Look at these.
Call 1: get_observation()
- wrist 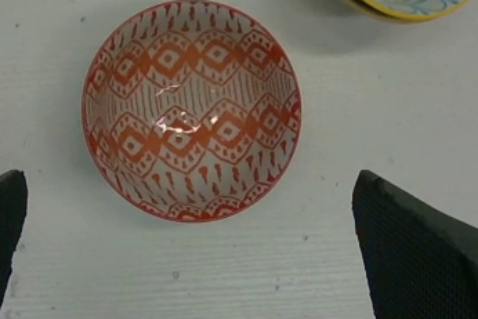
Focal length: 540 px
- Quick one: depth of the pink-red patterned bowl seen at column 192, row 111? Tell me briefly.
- I'd estimate 13.0 inches.
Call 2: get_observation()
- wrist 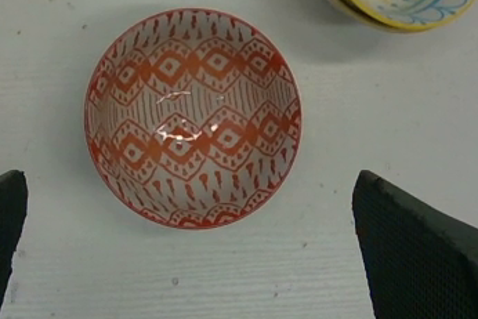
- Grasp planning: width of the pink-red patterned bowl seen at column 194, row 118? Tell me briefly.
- Roughly 4.6 inches.
